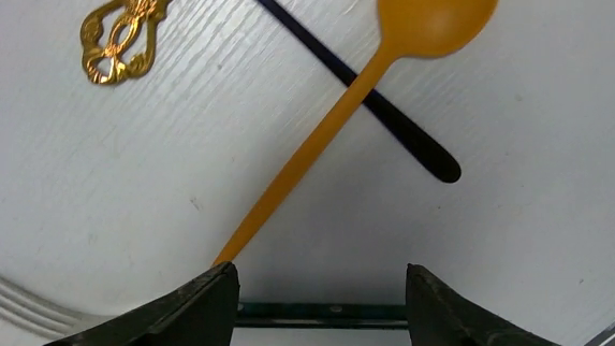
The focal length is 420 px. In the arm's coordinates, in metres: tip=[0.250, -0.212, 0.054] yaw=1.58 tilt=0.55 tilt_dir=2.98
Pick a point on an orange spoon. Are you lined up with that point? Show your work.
Orange spoon: pixel (429, 5)
Where the gripper would land: (314, 229)
Gap right in the image ≈ 0.043 m
Gap up in the image ≈ 0.090 m
Image right, in the arm's axes = (cos(yaw), sin(yaw)) = (cos(1.58), sin(1.58)) = (-0.009, 1.000)
Image up, in the arm's axes = (-sin(yaw), cos(yaw)) = (-1.000, -0.009)
Move = gap right × image right + gap up × image up = 0.043 × (-0.009, 1.000) + 0.090 × (-1.000, -0.009) = (-0.090, 0.042) m
New position = tip + move = (0.250, -0.212) + (-0.090, 0.042) = (0.160, -0.170) m
Length of the move = √((-0.090)² + 0.042²) = 0.099 m
Lined up (within 0.02 m)? 0.099 ≥ 0.02, so no
